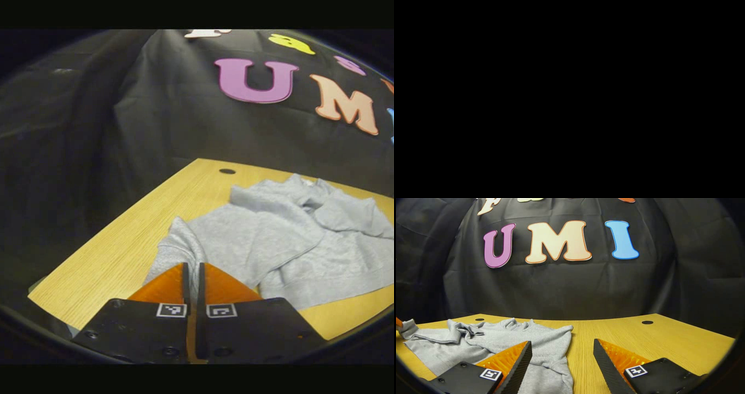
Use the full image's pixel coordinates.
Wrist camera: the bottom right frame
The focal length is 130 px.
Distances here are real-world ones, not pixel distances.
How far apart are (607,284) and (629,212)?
0.630 m

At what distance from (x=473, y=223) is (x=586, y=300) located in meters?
1.084

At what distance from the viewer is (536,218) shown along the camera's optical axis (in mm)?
640

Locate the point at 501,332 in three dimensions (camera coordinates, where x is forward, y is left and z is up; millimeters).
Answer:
(394, 245, -156)

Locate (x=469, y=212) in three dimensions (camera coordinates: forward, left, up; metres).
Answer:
(0.568, 0.868, 0.793)

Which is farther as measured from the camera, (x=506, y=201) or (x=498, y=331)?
(x=506, y=201)

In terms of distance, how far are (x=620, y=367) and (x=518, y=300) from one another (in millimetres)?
694

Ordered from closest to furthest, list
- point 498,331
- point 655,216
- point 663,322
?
point 498,331 → point 663,322 → point 655,216

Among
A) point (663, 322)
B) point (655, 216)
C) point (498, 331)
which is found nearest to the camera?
point (498, 331)

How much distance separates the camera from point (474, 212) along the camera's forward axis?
1.944 feet

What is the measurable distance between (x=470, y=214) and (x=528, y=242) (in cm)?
73.7

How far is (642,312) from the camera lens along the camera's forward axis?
2.244ft

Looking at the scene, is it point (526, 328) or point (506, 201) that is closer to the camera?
point (526, 328)

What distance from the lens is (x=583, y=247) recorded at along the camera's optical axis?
2.158 feet

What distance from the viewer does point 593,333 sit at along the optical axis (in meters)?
0.460

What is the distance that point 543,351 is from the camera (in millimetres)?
295

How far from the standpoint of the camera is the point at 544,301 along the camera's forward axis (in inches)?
26.84

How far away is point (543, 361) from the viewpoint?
0.799 feet

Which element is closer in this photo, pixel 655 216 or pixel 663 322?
pixel 663 322

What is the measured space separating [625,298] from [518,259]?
67.4 centimetres

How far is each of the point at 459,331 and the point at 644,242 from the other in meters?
1.067

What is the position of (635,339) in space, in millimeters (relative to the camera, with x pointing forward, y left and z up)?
(367, -222, -169)

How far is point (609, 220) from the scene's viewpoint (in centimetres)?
64.5
